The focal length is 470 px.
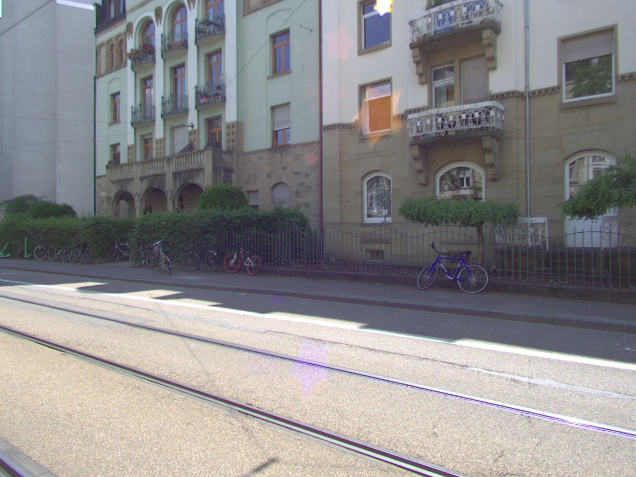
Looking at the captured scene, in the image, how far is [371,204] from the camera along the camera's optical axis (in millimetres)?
19968

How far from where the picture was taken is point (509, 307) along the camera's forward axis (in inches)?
346

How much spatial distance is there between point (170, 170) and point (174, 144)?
3.44 m

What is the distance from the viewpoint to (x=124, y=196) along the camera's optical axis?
28.3m

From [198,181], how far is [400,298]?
15.1 metres

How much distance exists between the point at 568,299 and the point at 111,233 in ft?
61.1

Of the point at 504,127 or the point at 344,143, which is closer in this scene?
the point at 504,127

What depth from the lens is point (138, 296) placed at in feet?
35.8

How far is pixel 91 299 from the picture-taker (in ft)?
33.3

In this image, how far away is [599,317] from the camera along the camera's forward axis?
309 inches

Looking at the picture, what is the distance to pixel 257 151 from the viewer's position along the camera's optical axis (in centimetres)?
2271

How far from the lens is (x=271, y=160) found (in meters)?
22.3

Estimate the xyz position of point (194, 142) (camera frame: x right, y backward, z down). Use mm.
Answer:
(-6745, -24896, -5082)

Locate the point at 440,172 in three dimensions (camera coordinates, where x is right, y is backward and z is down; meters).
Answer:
(4.48, -17.34, -2.37)

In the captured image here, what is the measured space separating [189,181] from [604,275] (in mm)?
17569

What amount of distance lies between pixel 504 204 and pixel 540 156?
3741 mm

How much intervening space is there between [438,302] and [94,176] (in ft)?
97.5

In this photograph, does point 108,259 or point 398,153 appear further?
point 108,259

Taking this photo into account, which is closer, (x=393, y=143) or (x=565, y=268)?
(x=565, y=268)

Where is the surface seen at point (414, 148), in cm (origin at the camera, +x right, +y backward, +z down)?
(342, -1675, -310)

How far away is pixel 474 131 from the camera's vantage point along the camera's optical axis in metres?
16.4

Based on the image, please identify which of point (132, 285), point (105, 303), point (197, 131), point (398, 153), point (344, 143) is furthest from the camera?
point (197, 131)

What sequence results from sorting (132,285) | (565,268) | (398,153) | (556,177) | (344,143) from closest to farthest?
(565,268)
(132,285)
(556,177)
(398,153)
(344,143)
